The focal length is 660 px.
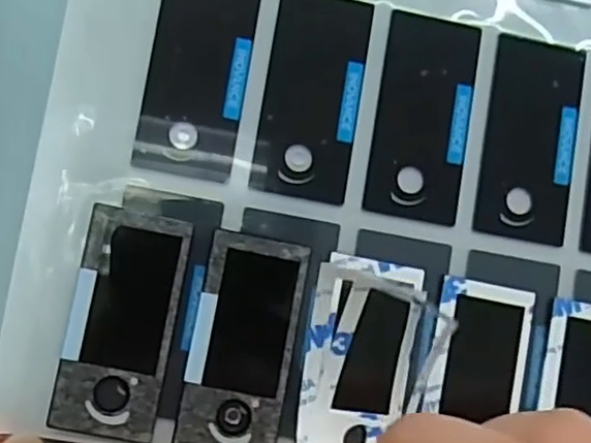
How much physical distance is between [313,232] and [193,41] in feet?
0.208

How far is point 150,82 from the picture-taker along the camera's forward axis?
0.181 meters

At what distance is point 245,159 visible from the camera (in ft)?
0.606

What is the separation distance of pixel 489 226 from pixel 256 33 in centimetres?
8.7

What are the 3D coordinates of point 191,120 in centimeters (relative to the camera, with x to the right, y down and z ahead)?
(-2.9, -2.8, 18.3)

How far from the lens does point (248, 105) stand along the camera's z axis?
18.6 centimetres

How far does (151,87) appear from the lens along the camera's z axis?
181mm

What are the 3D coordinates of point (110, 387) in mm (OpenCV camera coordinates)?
(-49, 44, 171)

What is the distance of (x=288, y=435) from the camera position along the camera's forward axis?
0.585 ft

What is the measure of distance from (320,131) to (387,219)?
31 mm

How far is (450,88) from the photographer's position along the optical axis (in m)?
0.199

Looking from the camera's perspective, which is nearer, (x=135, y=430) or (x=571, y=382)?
(x=135, y=430)

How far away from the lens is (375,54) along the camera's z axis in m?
0.195

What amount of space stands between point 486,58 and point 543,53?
18mm

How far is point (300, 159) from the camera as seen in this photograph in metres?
0.187

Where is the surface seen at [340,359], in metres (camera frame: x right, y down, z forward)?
(0.012, 0.037, 0.180)

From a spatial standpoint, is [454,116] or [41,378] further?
[454,116]

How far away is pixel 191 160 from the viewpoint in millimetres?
181

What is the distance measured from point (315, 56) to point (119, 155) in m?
0.063
